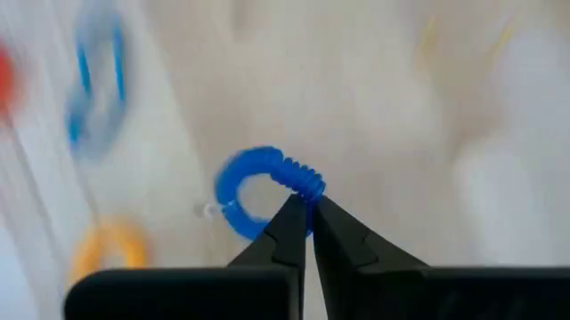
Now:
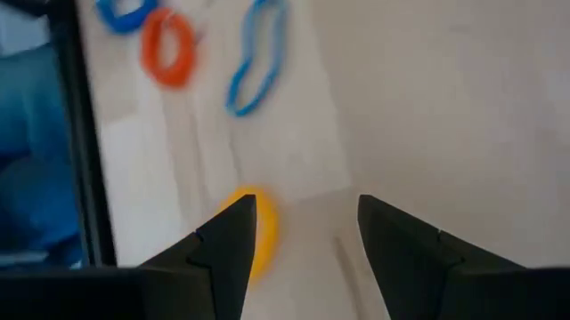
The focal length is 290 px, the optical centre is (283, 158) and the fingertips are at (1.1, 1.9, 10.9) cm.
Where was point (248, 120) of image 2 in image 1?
[97, 150]
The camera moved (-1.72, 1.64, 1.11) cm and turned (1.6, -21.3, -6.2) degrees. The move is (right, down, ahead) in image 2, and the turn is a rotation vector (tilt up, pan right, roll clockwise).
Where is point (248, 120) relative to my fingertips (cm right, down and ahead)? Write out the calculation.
Match in image 1: (97, 150)
Lens distortion: small
Corrected for the turn = (97, 150) rotated by (-1.6, 21.3, 6.2) degrees = (226, 147)
Disparity in y = 147 - 120 = 27 px
Pixels from centre = 147 - 158 = -11 px
Depth = (focal length * move down - pixels from centre * move ahead) / disparity = (290 * 1.64 - (-11) * 1.11) / 27 = (475.6 - (-12.21)) / 27 = 487.81 / 27 = 18.1 cm
Right of the camera = (x - centre x) * depth / focal length = (248 - 283) * 18.1 / 290 = -2.2 cm
Down from the camera = (y - centre y) * depth / focal length = (120 - 158) * 18.1 / 290 = -2.4 cm
From the fingertips = (right, down, depth) - fingertips = (-2.2, -2.4, 18.1) - (1.1, 1.9, 10.9) = (-3.3, -4.3, 7.2) cm
Between the fingers? no
